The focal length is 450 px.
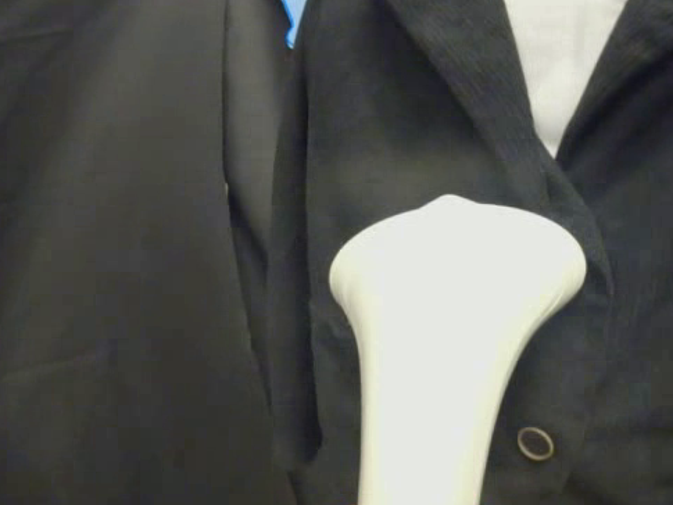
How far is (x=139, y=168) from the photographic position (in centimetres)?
65.8

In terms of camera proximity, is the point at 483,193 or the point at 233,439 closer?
the point at 483,193

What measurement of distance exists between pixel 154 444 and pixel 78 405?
0.171 m

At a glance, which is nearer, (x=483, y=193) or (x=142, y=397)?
(x=483, y=193)

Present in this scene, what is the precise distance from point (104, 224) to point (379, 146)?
542mm

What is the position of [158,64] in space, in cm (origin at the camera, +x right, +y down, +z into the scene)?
(-31.5, -38.0, 65.4)

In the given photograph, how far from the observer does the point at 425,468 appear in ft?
0.334

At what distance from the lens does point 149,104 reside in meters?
0.655

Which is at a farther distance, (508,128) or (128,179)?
(128,179)

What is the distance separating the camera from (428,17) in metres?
0.185

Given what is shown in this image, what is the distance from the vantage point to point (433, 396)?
0.115 metres

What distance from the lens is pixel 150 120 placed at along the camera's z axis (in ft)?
2.171

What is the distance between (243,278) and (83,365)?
35.9 cm

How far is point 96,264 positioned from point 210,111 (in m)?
0.368

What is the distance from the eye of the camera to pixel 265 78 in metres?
0.774

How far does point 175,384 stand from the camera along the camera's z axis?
70.5 cm

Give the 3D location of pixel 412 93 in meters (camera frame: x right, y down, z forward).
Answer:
(0.034, -0.094, 0.212)

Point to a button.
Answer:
[537,441]
